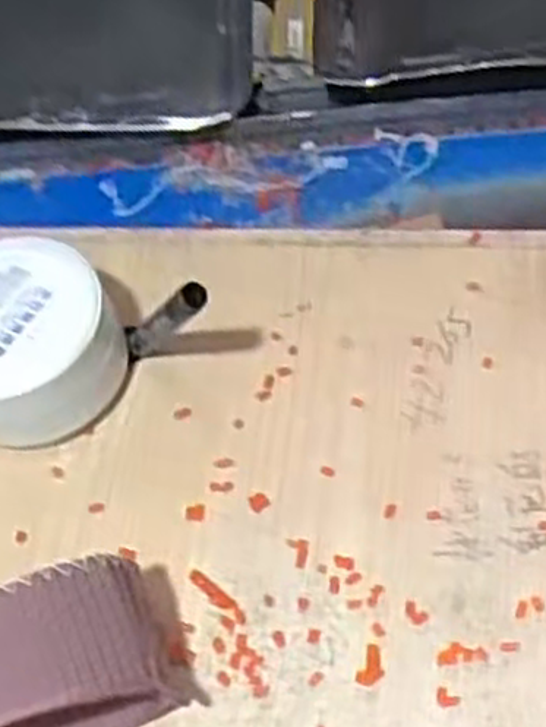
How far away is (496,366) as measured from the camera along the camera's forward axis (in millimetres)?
576

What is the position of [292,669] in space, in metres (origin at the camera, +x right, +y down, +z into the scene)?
(0.008, 0.146, 0.486)

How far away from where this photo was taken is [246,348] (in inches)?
23.78

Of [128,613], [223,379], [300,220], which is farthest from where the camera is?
[300,220]

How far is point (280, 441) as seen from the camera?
562 millimetres

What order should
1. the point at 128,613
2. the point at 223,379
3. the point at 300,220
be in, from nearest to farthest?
the point at 128,613
the point at 223,379
the point at 300,220

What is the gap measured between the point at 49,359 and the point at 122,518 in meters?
0.088

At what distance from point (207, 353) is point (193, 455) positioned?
0.069 meters

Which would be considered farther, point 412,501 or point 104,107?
point 104,107

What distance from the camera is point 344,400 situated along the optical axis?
0.572m

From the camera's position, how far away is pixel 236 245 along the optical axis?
647 millimetres

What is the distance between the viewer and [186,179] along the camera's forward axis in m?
0.725

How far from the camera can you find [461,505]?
0.525 meters

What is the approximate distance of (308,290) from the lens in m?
0.621

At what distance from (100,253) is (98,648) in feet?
0.928

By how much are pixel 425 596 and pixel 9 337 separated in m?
0.248

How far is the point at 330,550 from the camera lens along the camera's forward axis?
0.519 meters

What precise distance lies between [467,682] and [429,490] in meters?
0.105

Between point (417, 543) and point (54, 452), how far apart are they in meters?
0.206

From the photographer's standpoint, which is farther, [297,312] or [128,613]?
[297,312]

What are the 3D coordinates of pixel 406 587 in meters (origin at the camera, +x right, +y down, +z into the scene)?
(0.065, 0.110, 0.501)

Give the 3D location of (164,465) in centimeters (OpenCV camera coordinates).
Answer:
(-5.7, 5.5, 56.3)

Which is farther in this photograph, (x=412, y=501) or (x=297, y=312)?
(x=297, y=312)
